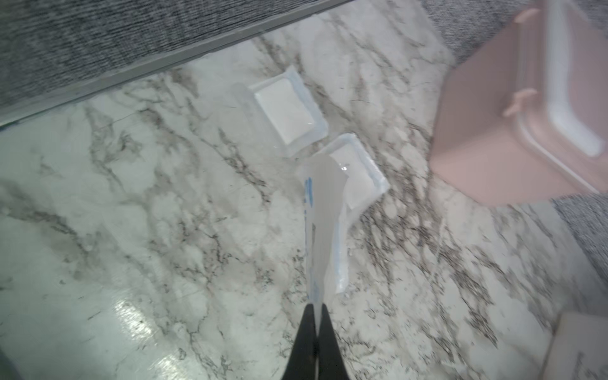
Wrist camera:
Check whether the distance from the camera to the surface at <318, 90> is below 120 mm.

no

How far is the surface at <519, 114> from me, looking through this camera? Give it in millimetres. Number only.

222

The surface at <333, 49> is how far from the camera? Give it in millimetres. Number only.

327

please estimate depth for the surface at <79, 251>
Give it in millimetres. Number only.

186

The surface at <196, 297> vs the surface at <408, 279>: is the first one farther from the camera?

no

